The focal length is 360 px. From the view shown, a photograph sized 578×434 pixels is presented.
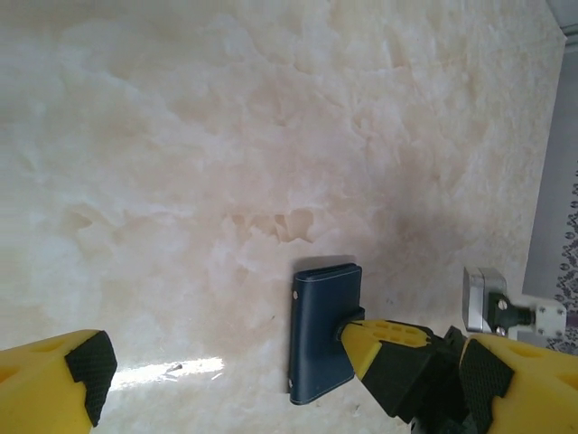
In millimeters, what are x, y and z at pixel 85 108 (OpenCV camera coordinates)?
(-99, -56, 177)

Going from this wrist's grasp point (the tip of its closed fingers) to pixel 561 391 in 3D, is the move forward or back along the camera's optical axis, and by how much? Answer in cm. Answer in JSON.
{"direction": "back", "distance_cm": 3.2}

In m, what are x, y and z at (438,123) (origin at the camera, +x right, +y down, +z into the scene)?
(0.173, -0.108, 0.394)

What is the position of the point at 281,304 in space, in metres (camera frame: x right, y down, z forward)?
(-0.001, 0.065, 0.275)

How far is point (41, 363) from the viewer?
0.07 metres

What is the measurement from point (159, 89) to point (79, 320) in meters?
0.13

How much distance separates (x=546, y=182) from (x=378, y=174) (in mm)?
544

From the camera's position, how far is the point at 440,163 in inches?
16.03

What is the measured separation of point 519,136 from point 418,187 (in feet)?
1.00

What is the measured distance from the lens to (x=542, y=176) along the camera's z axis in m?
0.67

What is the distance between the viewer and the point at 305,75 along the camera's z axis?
26.5cm

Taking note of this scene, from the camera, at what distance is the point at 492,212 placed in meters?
0.52

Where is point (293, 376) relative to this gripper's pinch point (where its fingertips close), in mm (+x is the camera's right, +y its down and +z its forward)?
(8, 89, 186)

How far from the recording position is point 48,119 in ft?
0.55

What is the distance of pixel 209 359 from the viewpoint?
23.9cm

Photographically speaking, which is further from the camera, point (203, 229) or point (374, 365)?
point (374, 365)

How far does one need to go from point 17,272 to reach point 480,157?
1.667 feet

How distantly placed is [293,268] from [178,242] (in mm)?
98

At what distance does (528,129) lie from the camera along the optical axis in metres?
0.58

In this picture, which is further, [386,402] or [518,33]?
[518,33]

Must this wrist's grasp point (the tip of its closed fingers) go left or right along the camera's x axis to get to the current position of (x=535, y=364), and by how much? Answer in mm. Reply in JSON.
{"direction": "right", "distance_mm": 51}

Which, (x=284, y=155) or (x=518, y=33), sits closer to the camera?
(x=284, y=155)

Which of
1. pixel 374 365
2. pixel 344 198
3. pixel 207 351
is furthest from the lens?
pixel 344 198

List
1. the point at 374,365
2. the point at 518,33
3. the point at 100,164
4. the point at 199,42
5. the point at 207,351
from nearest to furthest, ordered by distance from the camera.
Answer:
the point at 100,164
the point at 199,42
the point at 207,351
the point at 374,365
the point at 518,33

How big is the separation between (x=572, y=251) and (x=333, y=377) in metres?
0.61

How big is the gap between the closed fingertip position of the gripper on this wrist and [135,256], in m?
0.14

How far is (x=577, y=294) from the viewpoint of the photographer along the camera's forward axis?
64.1 cm
